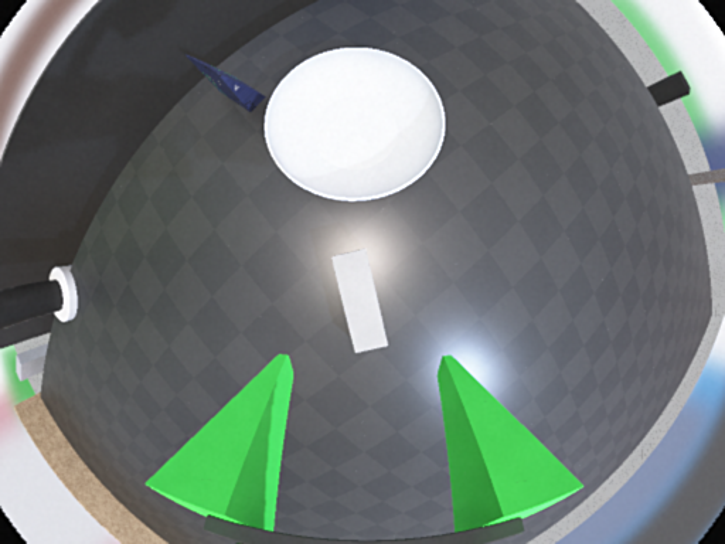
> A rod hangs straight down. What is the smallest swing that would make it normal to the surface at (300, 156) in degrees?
35
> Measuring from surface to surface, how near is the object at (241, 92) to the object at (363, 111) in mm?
36
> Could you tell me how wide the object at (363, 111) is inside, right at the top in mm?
150
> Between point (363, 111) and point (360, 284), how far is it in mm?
167
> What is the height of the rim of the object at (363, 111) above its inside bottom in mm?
37
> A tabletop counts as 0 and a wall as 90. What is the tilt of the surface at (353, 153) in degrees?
0
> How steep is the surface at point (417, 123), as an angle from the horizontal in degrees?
36
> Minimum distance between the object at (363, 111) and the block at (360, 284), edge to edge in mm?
39
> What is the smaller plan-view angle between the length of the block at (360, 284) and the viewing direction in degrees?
9
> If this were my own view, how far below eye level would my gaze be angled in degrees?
85
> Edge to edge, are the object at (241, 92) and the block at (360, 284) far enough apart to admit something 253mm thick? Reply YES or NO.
NO
